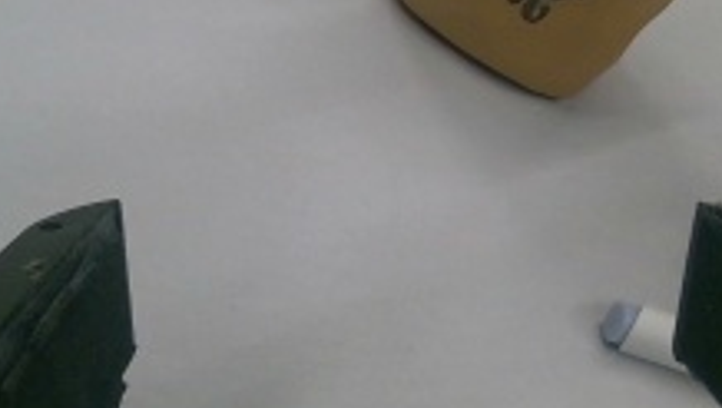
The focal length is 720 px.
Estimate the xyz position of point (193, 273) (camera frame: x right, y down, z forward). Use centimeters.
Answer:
(-3.6, 1.5, 15.4)

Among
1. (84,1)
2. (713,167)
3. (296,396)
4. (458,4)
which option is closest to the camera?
(296,396)

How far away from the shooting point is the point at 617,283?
19.3 centimetres

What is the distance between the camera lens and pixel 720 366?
93 millimetres

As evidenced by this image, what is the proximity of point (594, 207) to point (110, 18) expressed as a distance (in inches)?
5.67

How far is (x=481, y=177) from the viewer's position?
20.0 cm

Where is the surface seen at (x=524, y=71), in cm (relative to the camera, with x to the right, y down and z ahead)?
(4.9, -4.0, 21.9)

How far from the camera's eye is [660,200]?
219 mm

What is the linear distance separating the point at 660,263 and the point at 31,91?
0.171m

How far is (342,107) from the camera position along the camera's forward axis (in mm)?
200

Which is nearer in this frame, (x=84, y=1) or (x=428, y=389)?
(x=428, y=389)

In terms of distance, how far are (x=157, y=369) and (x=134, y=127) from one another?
0.063 m

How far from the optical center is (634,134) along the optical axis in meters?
0.235

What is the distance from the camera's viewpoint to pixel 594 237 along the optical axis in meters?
0.201

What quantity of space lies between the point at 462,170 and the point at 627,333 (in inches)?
2.36

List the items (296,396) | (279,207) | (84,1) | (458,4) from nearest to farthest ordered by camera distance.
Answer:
1. (296,396)
2. (279,207)
3. (84,1)
4. (458,4)

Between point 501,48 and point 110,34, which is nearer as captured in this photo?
point 110,34

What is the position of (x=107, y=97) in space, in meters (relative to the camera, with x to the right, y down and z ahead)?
(-0.063, -0.026, 0.176)

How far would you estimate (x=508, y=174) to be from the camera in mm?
205

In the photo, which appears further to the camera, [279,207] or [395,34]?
[395,34]

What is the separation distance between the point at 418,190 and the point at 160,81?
0.073 meters

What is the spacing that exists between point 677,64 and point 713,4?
0.057 m

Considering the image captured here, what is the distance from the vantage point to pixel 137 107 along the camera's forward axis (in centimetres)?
17.7
